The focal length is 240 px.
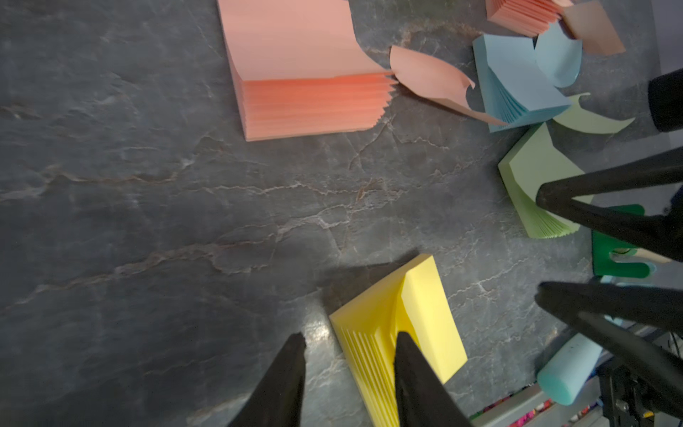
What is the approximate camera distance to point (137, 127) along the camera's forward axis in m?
0.108

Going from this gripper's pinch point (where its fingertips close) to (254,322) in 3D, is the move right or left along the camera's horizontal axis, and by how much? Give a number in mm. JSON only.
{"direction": "left", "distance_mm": 46}

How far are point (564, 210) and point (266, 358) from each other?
181 mm

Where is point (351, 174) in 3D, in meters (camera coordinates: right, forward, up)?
(0.004, 0.151, 0.021)

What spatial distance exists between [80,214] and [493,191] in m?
0.263

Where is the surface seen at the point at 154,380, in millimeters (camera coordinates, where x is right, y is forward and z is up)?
(-83, 105, -69)

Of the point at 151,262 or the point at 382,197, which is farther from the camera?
the point at 382,197

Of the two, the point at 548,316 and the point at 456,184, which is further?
the point at 548,316

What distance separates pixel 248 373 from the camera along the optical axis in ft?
0.393

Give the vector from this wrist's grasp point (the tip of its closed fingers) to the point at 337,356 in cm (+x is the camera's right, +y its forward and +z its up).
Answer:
(-0.4, 4.4, -2.9)

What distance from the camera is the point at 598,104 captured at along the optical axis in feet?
1.024

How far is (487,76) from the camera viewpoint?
203 millimetres

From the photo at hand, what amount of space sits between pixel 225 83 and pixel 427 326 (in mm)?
166

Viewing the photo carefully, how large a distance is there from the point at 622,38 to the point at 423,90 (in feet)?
1.456

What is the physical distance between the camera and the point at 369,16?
0.166 m

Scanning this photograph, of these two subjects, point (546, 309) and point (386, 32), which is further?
point (386, 32)

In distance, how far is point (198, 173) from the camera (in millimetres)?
117

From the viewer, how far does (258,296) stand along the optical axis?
12.4cm

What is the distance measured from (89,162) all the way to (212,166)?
0.150 ft

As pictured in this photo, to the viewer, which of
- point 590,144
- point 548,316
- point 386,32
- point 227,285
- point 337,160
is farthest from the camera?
point 590,144

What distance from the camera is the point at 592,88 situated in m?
0.308

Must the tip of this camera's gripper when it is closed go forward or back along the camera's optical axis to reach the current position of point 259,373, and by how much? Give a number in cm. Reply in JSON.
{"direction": "forward", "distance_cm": 2.7}

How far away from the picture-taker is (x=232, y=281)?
12.0cm

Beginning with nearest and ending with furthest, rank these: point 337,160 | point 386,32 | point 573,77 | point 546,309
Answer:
point 546,309 → point 337,160 → point 386,32 → point 573,77

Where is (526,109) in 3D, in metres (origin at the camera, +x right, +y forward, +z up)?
(0.141, 0.185, 0.073)

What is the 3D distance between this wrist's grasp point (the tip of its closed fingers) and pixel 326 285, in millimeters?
47

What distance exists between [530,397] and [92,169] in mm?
343
